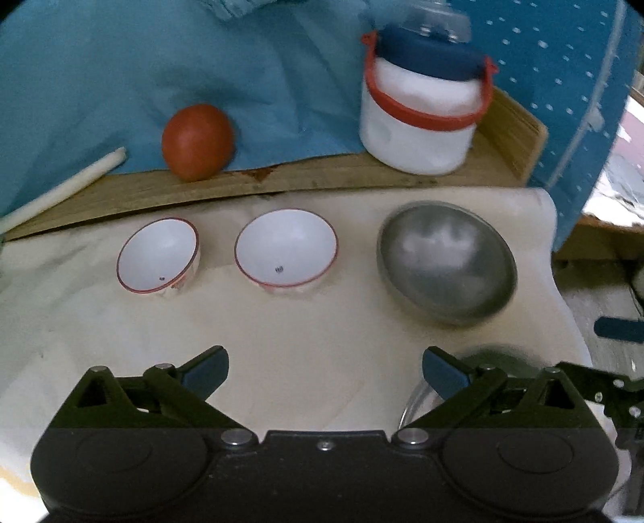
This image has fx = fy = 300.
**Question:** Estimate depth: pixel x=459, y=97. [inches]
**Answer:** 7.3 in

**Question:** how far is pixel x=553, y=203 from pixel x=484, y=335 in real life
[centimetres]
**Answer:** 15.5 cm

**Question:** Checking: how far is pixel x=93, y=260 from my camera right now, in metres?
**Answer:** 0.268 m

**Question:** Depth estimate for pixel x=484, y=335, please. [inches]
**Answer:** 9.3 in

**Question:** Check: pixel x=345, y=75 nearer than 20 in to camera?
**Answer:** yes

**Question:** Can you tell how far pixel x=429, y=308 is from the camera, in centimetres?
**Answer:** 20.7 cm

